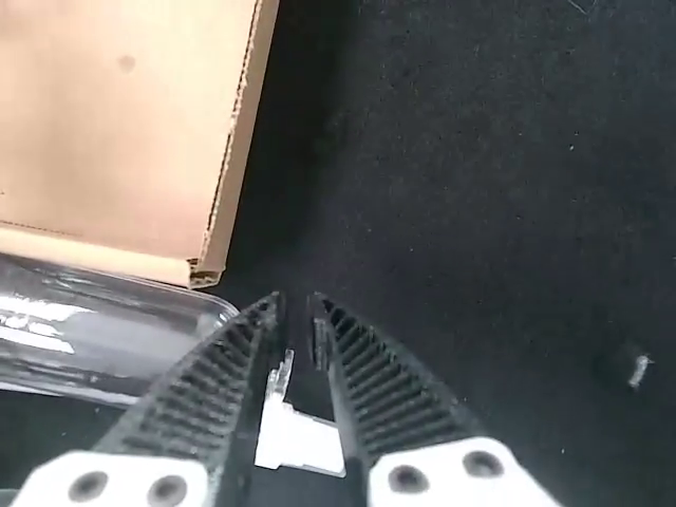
How far from the surface at (453, 193) is the surface at (113, 365) in mm?
141mm

Need depth of the surface at (509, 141) from the camera. Measure in mm.
187mm

Judge whether the surface at (53, 271) lies more than 300mm away from the camera.
no

